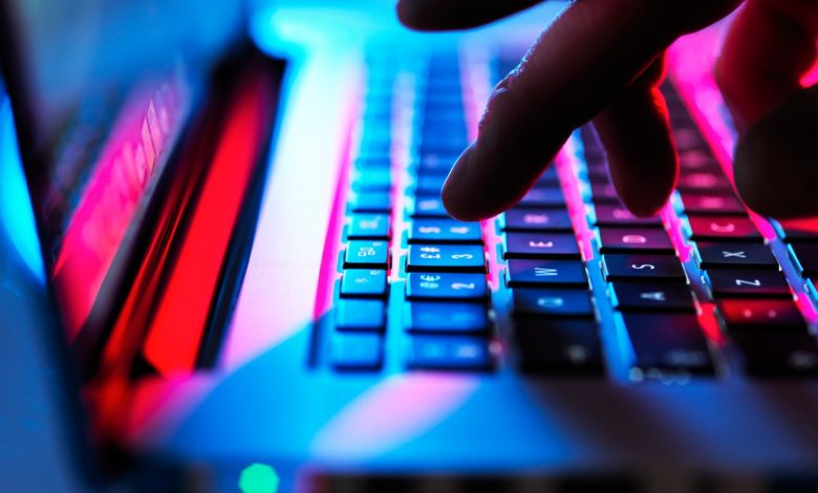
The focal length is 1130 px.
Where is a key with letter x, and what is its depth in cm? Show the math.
Location: (735, 256)
Opposite edges: (698, 254), (777, 261)
Size in pixels = sqrt((777 - 698)^2 + (261 - 254)^2) = 79 px
Actual size: about 1.5 cm
Distance = focal length * actual size / size in pixels = 1130 * 1.5 / 79 = 21.5 cm
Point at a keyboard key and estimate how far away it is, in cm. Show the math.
Location: (643, 268)
Opposite edges: (602, 264), (684, 270)
Size in pixels = sqrt((684 - 602)^2 + (270 - 264)^2) = 82 px
Actual size: about 1.5 cm
Distance = focal length * actual size / size in pixels = 1130 * 1.5 / 82 = 20.7 cm
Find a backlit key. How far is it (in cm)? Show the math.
Location: (559, 346)
Opposite edges: (517, 339), (601, 352)
Size in pixels = sqrt((601 - 517)^2 + (352 - 339)^2) = 85 px
Actual size: about 1.4 cm
Distance = focal length * actual size / size in pixels = 1130 * 1.4 / 85 = 18.6 cm
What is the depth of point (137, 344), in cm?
19.5
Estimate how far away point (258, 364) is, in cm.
19.2
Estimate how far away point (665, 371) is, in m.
0.19
